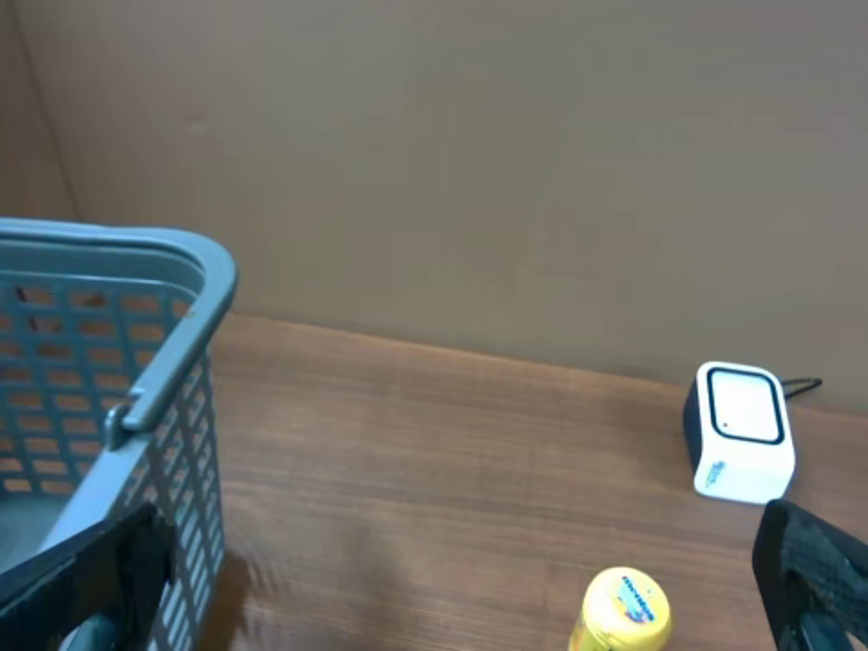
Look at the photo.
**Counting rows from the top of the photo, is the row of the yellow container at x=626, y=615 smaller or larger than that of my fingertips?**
Larger.

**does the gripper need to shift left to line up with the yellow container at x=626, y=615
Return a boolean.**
False

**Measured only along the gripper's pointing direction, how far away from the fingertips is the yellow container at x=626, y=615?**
~7.5 inches.

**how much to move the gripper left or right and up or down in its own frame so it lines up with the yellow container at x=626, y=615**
4.2 inches to the right; 10.5 inches down.

